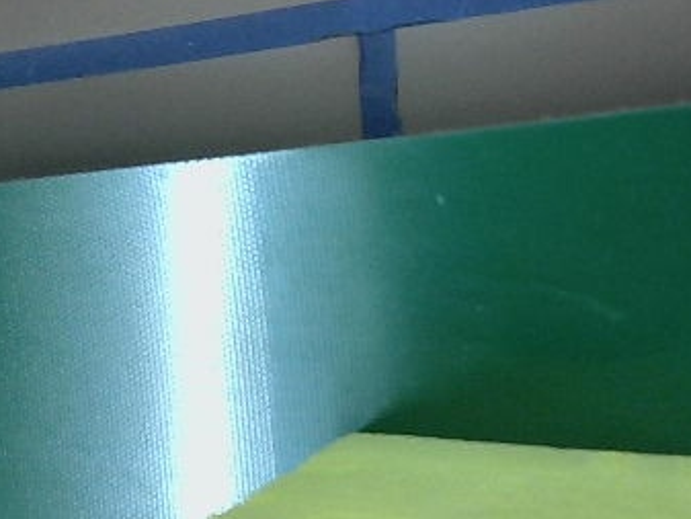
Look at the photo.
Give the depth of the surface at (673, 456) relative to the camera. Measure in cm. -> approximately 14.9 centimetres
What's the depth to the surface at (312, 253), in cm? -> approximately 16.8 centimetres
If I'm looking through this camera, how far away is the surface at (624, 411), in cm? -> approximately 15.1 centimetres
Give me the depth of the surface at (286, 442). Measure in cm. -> approximately 17.0 centimetres
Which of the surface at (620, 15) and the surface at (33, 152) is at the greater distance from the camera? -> the surface at (33, 152)
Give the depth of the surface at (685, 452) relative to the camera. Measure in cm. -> approximately 14.8 centimetres
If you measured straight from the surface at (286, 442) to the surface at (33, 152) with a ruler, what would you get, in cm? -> approximately 14.0 centimetres
